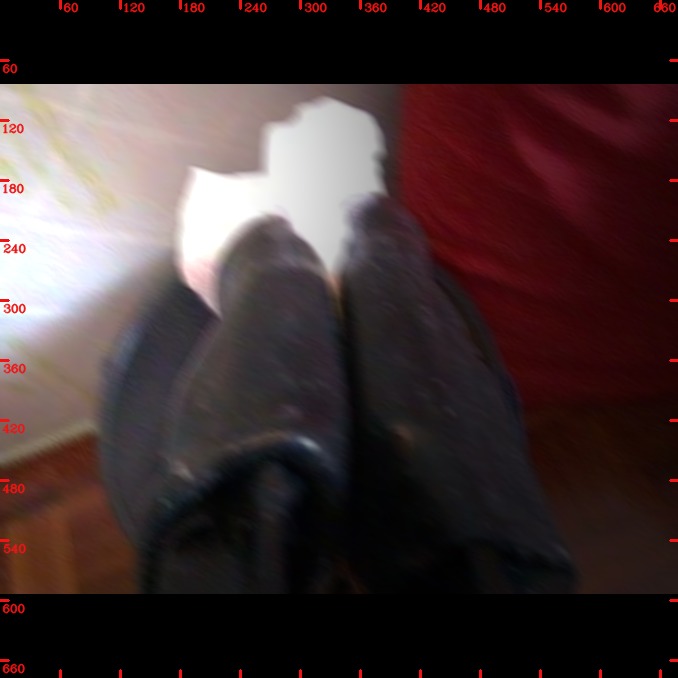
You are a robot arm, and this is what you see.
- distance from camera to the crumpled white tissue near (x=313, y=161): 100mm
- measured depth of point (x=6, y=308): 495mm
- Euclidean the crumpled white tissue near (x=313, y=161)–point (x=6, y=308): 485mm
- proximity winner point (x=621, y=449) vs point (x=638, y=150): point (x=638, y=150)
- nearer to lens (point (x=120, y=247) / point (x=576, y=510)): point (x=120, y=247)
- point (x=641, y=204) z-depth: 401mm
